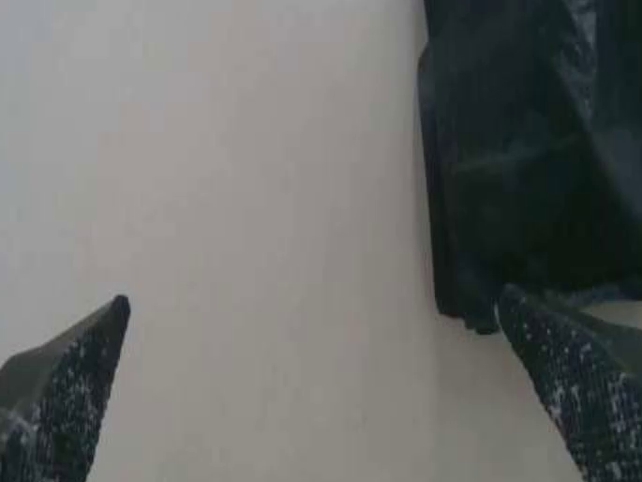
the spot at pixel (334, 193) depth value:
497 millimeters.
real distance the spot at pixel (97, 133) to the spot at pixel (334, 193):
258 millimeters.
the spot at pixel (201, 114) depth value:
475 millimeters.
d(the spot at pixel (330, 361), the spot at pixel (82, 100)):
347 millimeters.
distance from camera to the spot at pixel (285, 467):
553 millimeters.
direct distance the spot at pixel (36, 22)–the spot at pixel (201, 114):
184 millimeters.
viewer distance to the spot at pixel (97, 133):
472 millimeters.
